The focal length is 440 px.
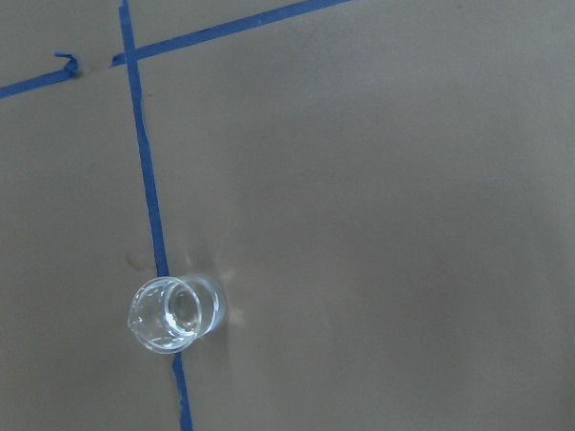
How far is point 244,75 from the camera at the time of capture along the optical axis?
352 mm

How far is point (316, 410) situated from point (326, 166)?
0.183 meters

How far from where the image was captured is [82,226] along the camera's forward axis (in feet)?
1.215

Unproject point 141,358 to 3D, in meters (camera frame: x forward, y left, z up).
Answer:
(0.354, 0.117, -0.114)

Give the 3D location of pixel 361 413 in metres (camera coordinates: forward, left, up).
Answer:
(0.320, -0.054, -0.144)

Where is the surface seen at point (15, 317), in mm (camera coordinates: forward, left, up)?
(377, 232, -87)

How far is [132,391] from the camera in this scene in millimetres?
354

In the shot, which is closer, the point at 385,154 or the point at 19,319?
the point at 385,154

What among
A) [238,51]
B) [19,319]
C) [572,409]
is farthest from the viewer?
[19,319]

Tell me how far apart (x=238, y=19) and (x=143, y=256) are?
0.207 metres

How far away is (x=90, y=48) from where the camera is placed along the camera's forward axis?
37.8 centimetres

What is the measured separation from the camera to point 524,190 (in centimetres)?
30.9

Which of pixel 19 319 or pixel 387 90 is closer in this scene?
pixel 387 90

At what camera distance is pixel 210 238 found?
0.349 m

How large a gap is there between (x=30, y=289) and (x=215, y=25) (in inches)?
10.67

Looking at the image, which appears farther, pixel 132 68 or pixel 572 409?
pixel 132 68

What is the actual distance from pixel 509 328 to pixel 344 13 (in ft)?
0.861

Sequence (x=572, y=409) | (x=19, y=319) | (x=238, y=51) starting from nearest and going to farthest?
(x=572, y=409) < (x=238, y=51) < (x=19, y=319)

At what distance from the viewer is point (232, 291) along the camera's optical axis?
0.344m

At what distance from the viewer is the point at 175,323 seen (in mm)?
336

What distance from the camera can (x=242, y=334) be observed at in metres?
0.340

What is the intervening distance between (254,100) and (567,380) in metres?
0.302

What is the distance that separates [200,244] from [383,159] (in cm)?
15.6
